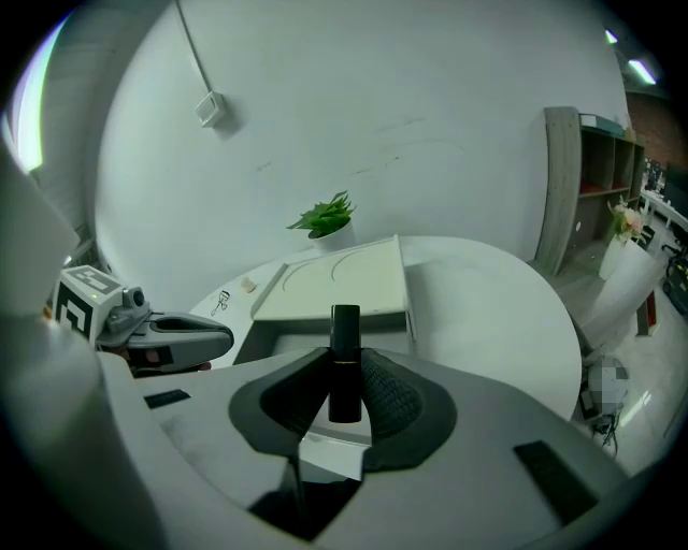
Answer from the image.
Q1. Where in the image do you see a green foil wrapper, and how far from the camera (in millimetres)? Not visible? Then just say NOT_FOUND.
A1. NOT_FOUND

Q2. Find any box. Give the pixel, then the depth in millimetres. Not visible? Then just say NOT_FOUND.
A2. 321,326, 232 millimetres

